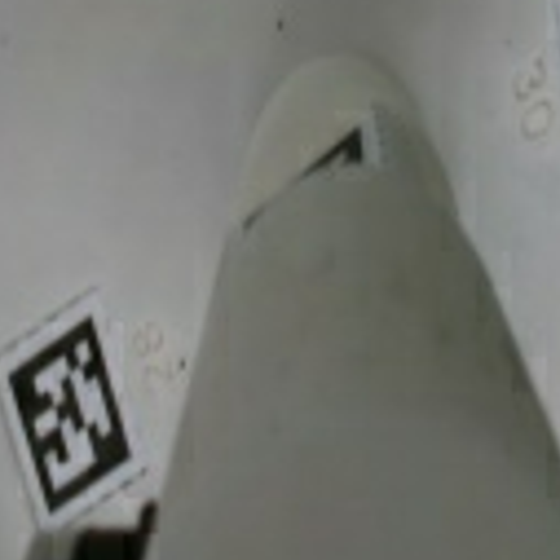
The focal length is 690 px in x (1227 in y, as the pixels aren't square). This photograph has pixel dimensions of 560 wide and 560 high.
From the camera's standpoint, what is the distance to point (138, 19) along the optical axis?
0.142 meters

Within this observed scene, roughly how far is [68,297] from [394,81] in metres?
0.075

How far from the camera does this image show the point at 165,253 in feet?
0.496

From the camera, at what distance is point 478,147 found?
0.474 ft

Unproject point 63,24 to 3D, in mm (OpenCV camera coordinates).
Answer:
(-44, -29, 143)

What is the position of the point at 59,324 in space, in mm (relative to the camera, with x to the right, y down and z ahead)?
(-48, 5, 155)

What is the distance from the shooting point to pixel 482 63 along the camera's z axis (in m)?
0.142

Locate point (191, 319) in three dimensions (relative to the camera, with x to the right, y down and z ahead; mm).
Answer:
(-19, 5, 153)

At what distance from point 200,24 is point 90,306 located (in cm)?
4.3

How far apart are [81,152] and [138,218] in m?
0.014

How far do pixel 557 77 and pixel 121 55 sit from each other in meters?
0.090

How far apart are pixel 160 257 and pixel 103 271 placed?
1.2cm

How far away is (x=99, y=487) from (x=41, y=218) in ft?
0.120

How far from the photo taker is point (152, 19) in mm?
142

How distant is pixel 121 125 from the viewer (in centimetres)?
14.6

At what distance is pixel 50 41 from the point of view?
0.472 ft

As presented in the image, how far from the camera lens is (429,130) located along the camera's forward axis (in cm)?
14.4

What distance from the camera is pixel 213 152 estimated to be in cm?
14.7
